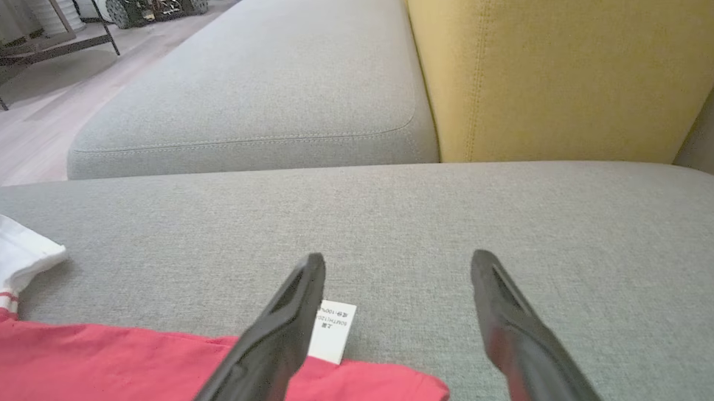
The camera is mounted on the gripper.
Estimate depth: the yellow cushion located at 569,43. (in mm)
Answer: 359 mm.
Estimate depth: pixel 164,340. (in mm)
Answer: 207 mm.
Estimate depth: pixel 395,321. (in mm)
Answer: 208 mm.
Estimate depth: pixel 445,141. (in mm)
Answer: 525 mm.
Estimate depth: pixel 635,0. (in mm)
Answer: 329 mm.
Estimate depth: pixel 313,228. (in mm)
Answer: 284 mm.
